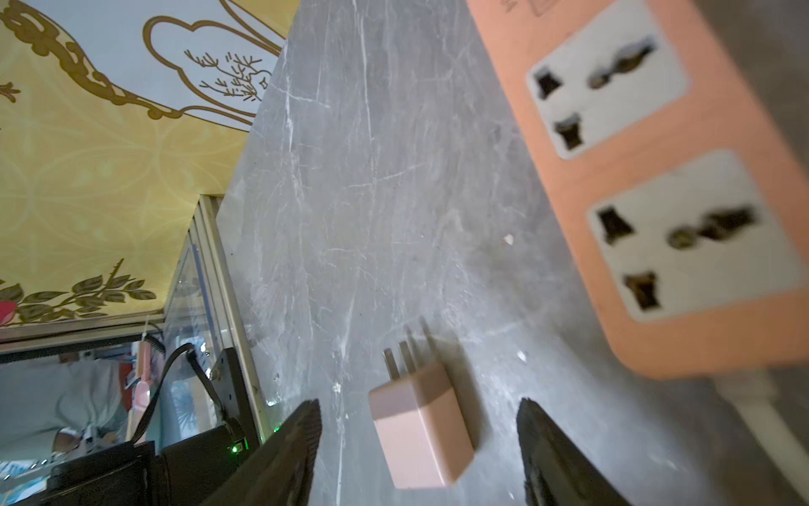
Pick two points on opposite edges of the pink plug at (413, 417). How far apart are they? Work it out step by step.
True size ≈ 4.3 cm
Opposite edges: (376, 430), (458, 403)
Size in the image = sqrt((458 - 376)^2 + (430 - 403)^2) = 86 px
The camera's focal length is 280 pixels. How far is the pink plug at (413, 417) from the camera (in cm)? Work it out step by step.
Depth = focal length * true size / size in the image = 280 * 4.3 / 86 = 14.0 cm
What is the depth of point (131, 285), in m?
0.51
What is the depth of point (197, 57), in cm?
28.1
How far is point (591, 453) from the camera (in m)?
0.11
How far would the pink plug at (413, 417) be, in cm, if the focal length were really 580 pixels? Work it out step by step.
Depth = focal length * true size / size in the image = 580 * 4.3 / 86 = 29.0 cm
